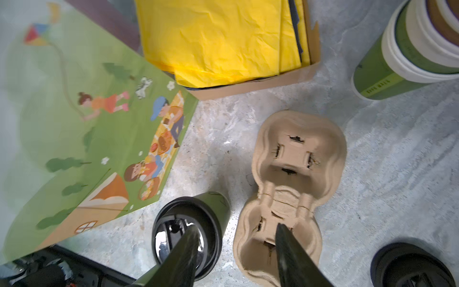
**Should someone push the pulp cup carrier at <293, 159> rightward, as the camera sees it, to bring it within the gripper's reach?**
No.

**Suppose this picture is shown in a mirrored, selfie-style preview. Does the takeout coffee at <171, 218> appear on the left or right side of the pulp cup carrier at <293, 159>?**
Right.

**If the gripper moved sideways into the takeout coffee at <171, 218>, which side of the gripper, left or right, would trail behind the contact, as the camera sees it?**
Right.

